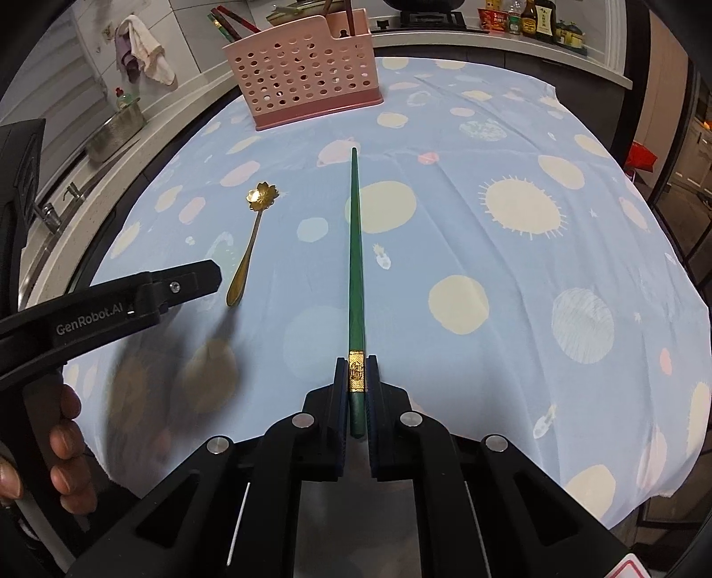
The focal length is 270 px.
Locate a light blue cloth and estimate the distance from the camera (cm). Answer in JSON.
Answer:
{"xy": [489, 355], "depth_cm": 12.2}

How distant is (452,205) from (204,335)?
189 mm

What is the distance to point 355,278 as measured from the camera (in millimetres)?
156

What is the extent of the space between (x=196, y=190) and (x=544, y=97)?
54.0 cm

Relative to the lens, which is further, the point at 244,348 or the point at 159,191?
the point at 159,191

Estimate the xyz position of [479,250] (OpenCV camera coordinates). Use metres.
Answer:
(0.074, -0.029, 0.154)

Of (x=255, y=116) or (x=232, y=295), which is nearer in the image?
(x=232, y=295)

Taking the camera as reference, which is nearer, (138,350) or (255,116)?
(138,350)

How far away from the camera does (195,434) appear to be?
0.126 metres

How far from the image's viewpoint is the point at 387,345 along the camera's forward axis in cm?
13.6

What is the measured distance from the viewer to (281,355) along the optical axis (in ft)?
0.470

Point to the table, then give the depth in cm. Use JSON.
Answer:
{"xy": [511, 276], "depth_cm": 14.1}

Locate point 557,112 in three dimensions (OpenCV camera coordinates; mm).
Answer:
(288, -270, 248)

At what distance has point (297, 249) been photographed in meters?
0.181

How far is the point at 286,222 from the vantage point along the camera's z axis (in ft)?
0.649

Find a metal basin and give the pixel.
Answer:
(116, 133)

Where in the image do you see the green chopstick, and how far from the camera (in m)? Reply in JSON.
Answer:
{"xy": [354, 248], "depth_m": 0.168}

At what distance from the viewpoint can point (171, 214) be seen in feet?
0.834

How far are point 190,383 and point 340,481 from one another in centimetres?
10.8

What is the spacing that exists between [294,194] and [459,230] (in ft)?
0.443

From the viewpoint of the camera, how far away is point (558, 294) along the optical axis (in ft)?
0.422
